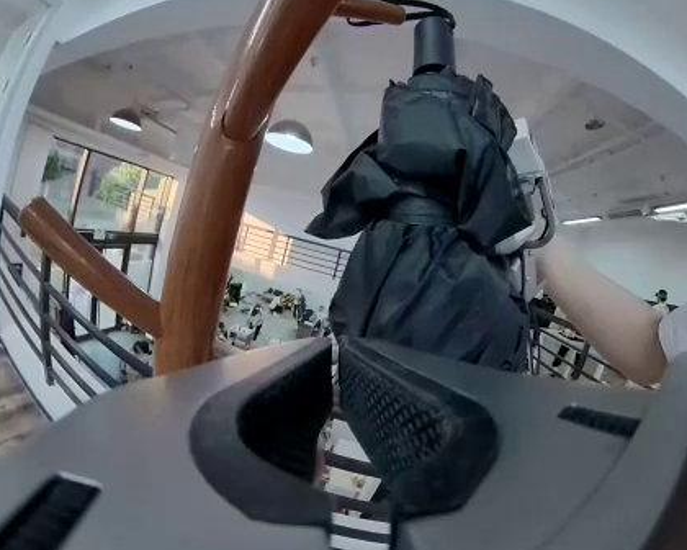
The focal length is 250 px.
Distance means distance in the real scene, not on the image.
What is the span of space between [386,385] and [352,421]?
0.039 metres

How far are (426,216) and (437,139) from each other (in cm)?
3.9

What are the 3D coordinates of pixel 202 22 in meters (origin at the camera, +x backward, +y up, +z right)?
(-0.624, 1.067, -0.632)

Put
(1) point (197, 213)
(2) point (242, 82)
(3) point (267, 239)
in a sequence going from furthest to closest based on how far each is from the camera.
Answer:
1. (3) point (267, 239)
2. (1) point (197, 213)
3. (2) point (242, 82)

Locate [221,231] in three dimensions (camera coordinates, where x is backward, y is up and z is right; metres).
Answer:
(-0.103, 0.018, -0.055)

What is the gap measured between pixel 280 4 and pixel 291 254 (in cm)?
636.3

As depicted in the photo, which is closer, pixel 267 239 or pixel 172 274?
pixel 172 274

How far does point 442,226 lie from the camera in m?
0.119

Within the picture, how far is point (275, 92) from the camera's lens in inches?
3.00

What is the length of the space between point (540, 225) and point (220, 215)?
22.9cm

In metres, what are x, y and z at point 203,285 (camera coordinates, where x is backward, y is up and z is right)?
(-0.105, -0.007, -0.063)

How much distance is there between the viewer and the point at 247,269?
20.897 ft

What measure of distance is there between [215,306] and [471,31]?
1.075m

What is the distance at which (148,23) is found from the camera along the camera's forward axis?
0.590m

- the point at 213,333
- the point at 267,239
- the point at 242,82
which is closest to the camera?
the point at 242,82

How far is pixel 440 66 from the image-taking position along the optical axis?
0.389 ft

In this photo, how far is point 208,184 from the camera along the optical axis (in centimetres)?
9.4

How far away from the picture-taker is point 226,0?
1.686 ft

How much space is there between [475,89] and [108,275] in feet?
0.702

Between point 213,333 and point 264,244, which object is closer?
point 213,333

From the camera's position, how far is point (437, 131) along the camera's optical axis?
105 millimetres

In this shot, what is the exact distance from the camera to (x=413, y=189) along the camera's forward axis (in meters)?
0.118
